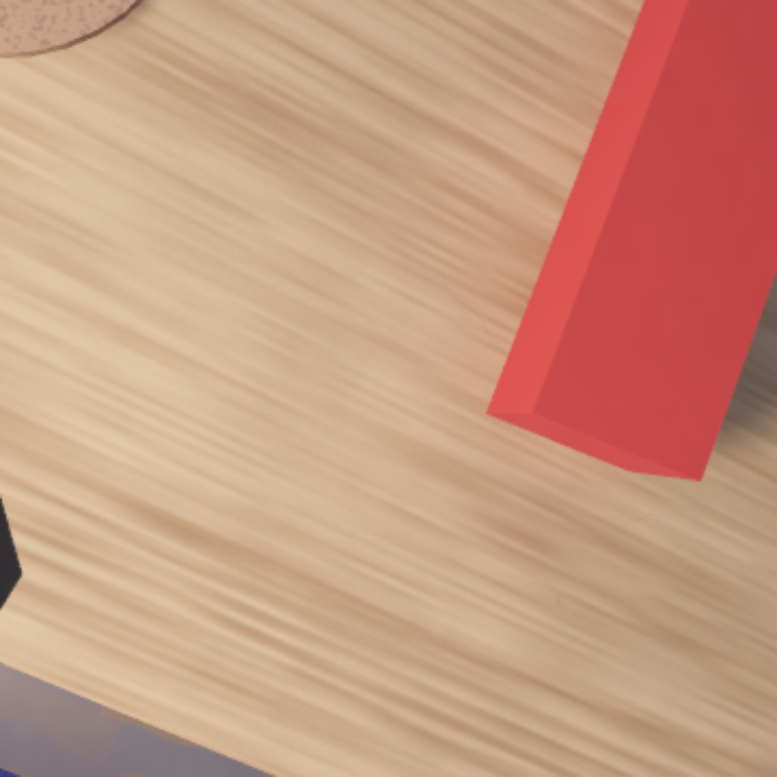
What's the left-right and up-down distance between where the gripper is pointing and the spot at (760, 678)?

Translate 86 mm right and 175 mm down.

How far do I need to slide sideways to line up with the block?

Estimate: 50 mm right.

Check whether the spot at (661, 104) sits less than 100 mm away from the jaw tips. Answer yes or no.

no

Is the spot at (357, 337) to your left, gripper-wise? Answer yes or no.

yes

